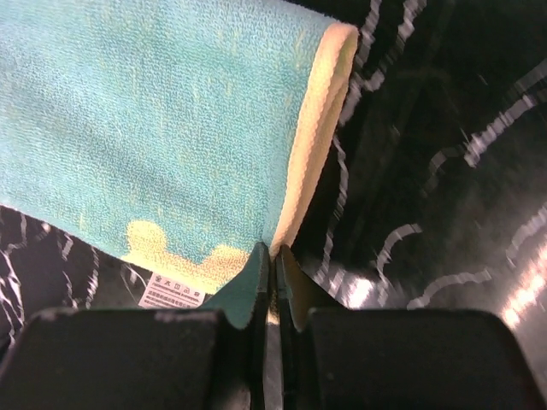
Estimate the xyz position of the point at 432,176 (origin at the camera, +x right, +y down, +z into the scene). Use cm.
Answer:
(6.0, -1.3, 12.9)

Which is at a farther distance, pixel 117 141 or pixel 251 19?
pixel 117 141

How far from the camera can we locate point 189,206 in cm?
15.0

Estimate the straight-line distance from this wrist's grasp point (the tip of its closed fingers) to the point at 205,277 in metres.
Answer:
0.035

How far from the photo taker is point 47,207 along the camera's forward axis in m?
0.170

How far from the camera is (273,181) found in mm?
134

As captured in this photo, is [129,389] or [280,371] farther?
[280,371]

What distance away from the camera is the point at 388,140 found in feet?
0.429

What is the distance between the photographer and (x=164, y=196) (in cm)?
15.2

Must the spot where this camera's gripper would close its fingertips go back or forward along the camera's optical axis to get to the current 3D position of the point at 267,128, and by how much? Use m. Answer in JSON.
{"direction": "back", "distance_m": 0.020}

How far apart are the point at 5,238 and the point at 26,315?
0.063 m

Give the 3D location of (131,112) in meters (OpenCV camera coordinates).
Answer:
(-0.064, -0.042, 0.146)

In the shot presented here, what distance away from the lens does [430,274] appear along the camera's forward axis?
0.140 m

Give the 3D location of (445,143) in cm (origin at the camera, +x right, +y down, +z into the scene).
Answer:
(6.3, -2.4, 12.4)

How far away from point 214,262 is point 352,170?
0.074m

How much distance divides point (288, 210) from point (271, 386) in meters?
0.115

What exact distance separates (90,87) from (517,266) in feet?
0.634

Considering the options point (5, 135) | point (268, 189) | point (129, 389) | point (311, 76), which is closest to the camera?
point (129, 389)

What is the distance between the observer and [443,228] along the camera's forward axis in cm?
13.3

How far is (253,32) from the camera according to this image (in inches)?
4.69

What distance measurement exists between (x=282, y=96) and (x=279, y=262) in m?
0.061

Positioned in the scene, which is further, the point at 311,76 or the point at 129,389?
the point at 311,76

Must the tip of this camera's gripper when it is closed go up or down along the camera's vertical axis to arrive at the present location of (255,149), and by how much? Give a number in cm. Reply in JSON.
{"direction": "up", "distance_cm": 4.3}

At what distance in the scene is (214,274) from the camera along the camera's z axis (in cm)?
15.5

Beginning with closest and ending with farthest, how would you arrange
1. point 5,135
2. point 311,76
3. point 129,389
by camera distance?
point 129,389
point 311,76
point 5,135

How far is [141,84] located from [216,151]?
0.142 feet

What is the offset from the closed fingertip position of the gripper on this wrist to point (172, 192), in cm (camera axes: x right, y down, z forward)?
(-4.5, -2.7, 0.1)
